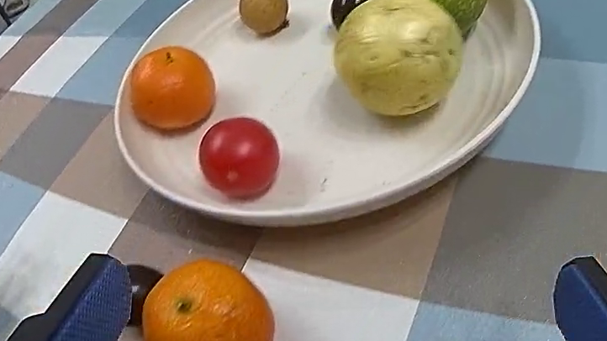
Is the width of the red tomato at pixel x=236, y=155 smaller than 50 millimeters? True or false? True.
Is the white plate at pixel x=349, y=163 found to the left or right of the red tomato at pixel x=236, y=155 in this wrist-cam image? Right.
